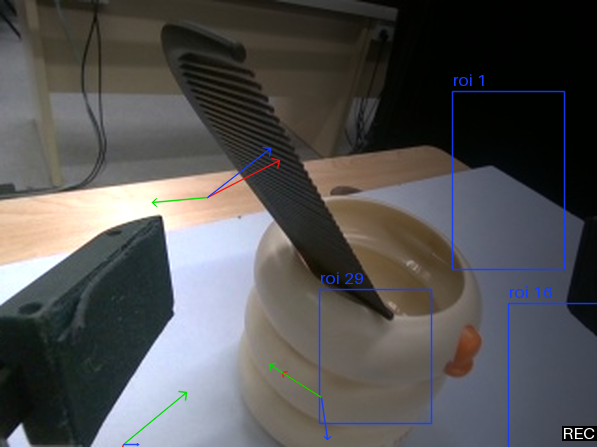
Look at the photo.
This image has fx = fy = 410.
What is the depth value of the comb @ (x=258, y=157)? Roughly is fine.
11 centimetres
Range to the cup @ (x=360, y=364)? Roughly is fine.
15 centimetres
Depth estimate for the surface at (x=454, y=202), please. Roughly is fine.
44 centimetres
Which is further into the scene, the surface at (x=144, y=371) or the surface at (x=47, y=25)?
the surface at (x=47, y=25)
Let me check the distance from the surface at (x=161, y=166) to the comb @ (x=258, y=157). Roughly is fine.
165 centimetres
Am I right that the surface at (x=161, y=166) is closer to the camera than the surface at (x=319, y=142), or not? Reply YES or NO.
YES
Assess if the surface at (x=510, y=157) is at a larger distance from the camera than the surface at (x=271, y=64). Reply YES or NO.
NO
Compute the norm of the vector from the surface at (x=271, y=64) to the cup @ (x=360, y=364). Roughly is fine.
155 centimetres
